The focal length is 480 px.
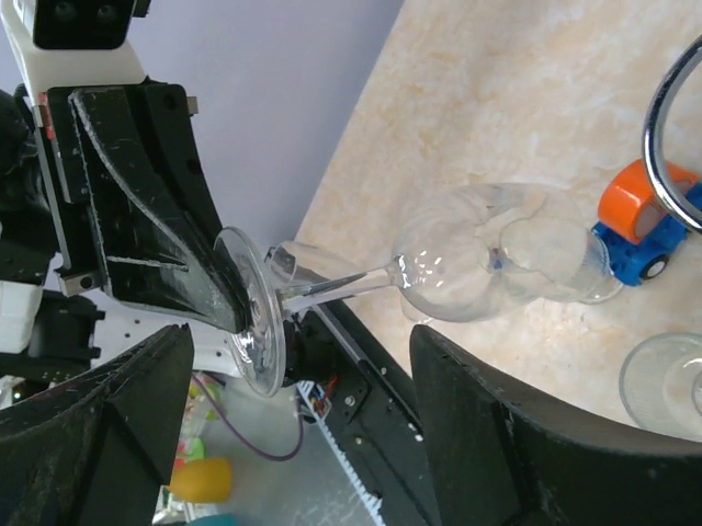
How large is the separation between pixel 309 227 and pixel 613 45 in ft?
1.696

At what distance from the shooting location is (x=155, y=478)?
0.105 metres

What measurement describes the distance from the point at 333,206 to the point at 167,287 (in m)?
0.605

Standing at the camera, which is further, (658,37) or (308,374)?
(308,374)

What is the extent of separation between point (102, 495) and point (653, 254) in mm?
429

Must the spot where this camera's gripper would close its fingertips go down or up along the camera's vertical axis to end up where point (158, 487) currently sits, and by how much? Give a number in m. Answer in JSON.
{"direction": "down", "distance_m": 0.032}

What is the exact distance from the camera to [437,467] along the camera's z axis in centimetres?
11.8

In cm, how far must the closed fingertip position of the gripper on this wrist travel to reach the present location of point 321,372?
55.5

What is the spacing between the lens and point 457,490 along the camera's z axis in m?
0.102

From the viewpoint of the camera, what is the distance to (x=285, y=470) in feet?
2.442

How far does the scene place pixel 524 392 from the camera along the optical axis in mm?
95

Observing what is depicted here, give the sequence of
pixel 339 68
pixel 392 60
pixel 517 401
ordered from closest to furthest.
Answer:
pixel 517 401, pixel 392 60, pixel 339 68

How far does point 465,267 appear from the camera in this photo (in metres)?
0.210

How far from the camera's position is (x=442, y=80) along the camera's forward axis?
0.668m

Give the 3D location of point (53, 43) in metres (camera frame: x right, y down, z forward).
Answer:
(-0.129, -0.096, 0.194)

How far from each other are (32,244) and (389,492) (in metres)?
0.477

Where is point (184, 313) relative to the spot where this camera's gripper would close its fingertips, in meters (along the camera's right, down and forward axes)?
(-0.057, 0.001, 0.057)

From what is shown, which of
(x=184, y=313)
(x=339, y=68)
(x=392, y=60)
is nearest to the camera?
(x=184, y=313)

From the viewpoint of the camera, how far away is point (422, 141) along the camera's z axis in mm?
673

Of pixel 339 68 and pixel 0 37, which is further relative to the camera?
pixel 339 68

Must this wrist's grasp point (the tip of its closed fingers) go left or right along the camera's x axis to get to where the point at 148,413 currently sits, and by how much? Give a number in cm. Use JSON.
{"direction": "left", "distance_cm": 2.8}

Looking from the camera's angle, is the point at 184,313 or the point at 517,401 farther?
the point at 184,313

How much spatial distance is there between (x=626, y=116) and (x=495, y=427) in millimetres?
476

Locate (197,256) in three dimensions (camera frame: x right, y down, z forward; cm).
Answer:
(-6.3, -0.2, 19.2)

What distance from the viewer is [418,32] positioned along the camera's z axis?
0.729 m

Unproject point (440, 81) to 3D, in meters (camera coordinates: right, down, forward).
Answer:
(0.122, -0.251, 0.670)

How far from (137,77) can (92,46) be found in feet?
0.078
